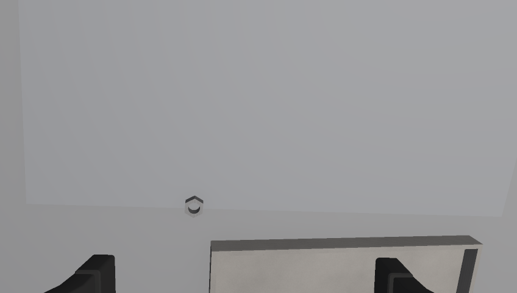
Determine the axial distance between the fingertips and the nut.
A. 0.056 m
B. 0.112 m
B
Q: fingertip offset to the point at 353,115 in gripper frame?
A. 0.079 m to the left / 0.069 m up / 0.125 m forward
B. 0.079 m to the right / 0.069 m up / 0.125 m forward
C. 0.079 m to the left / 0.069 m down / 0.125 m forward
D. 0.079 m to the right / 0.069 m down / 0.125 m forward
B
If I wanted my jaws lined up with the nut, how far would I slide sideways?
A. 0.040 m to the right
B. 0.040 m to the left
B
Nearer to the end effector: the point at 498,30 or the point at 330,17?
A. the point at 498,30
B. the point at 330,17
B
